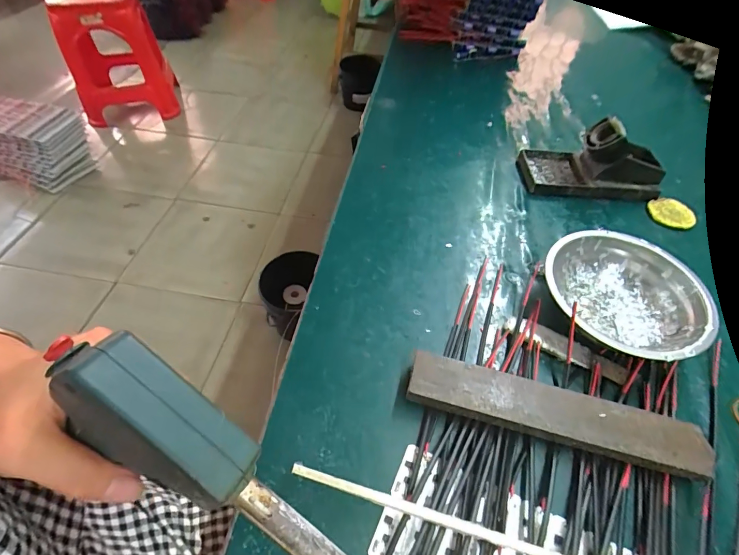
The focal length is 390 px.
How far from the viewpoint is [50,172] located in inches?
50.10

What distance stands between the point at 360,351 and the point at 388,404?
0.154ft

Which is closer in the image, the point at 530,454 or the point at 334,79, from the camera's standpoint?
the point at 530,454

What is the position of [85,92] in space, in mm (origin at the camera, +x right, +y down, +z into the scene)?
(-1077, -698, 1482)

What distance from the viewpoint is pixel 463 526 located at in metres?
0.231

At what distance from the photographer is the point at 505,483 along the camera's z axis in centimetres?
25.8

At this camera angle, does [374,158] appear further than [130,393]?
Yes

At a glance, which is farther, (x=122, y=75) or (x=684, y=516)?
(x=122, y=75)

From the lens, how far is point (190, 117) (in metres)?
1.716

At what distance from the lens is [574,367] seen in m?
0.311

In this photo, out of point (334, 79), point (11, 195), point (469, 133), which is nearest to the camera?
point (469, 133)

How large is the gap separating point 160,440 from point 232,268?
3.714 feet

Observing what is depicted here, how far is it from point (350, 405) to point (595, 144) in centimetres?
38.0

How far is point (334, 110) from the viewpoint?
65.75 inches

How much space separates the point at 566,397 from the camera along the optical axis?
277mm

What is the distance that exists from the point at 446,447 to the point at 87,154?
1532mm

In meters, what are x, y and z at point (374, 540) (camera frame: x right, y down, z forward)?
(0.003, 0.158, 0.236)

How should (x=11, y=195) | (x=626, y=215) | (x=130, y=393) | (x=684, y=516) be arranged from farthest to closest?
(x=11, y=195) > (x=626, y=215) > (x=684, y=516) > (x=130, y=393)

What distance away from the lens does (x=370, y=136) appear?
52.1 centimetres

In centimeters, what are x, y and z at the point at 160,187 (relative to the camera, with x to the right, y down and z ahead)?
(-75.3, -32.5, 140.8)

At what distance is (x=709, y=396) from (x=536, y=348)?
0.133 m

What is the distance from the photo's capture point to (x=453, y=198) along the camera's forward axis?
0.437 meters

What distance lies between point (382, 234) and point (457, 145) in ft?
0.596
